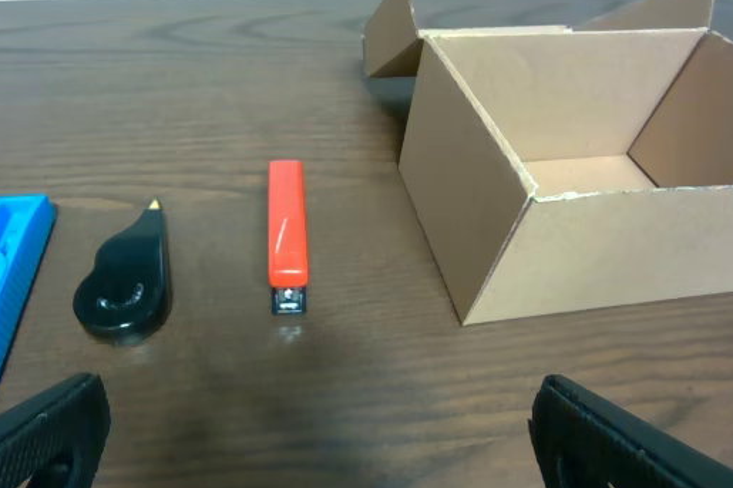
<question>Which half of the frame is the better place to drop a tool that must not touch the black tape dispenser, left or right?</question>
<answer>right</answer>
<question>To make more packing room between the gripper and the black tape dispenser, which direction should the black tape dispenser be pushed, as seen from the camera, left or right?</question>
<answer>left</answer>
